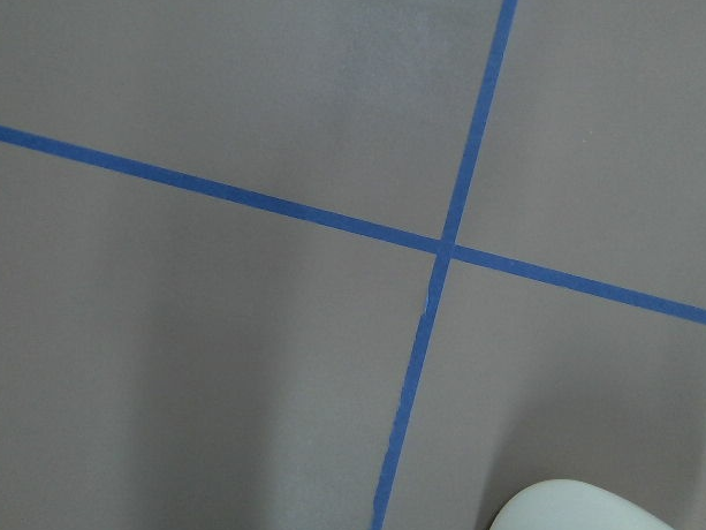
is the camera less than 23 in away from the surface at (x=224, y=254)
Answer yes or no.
yes

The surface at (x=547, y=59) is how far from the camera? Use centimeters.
The camera is 36.7 cm from the surface at (x=547, y=59).

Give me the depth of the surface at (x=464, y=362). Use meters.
I'd say 0.365 m.

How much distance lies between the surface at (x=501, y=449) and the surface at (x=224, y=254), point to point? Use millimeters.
Approximately 232 mm.

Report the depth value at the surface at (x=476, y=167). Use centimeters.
The camera is 36.5 cm from the surface at (x=476, y=167).

